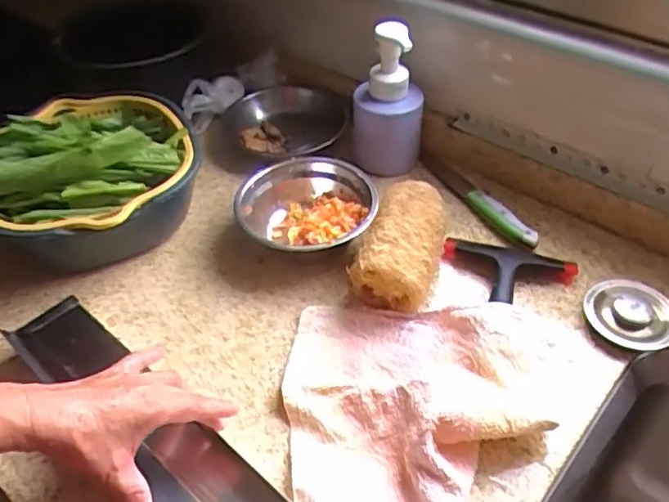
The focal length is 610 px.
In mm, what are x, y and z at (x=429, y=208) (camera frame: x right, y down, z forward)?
(96, -42, 620)

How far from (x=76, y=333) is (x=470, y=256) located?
1.289 ft

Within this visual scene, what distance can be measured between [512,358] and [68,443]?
35.6cm

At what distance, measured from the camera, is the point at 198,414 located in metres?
0.458

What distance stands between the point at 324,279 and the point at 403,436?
0.199 metres

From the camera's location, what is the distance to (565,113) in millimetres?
820

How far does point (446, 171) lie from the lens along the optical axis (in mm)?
796

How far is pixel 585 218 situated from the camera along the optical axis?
2.247ft

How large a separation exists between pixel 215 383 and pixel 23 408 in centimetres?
19.4

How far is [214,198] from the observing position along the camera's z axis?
74.2 centimetres

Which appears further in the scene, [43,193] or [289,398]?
[43,193]

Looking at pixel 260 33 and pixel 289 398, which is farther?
pixel 260 33

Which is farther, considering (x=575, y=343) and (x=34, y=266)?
(x=34, y=266)

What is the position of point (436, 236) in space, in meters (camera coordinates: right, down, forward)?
(0.100, -0.014, 0.605)

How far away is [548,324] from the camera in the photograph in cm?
59.6

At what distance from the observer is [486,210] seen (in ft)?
2.241

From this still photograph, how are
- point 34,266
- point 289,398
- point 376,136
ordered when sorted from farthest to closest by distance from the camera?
point 376,136
point 34,266
point 289,398

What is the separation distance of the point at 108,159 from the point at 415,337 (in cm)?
35.3

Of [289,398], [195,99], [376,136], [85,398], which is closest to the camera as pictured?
[85,398]

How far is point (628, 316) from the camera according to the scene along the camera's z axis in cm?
57.4

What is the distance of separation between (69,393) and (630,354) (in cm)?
47.6

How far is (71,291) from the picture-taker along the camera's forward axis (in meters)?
0.630

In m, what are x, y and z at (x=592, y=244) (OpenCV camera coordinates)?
(0.277, -0.007, 0.659)
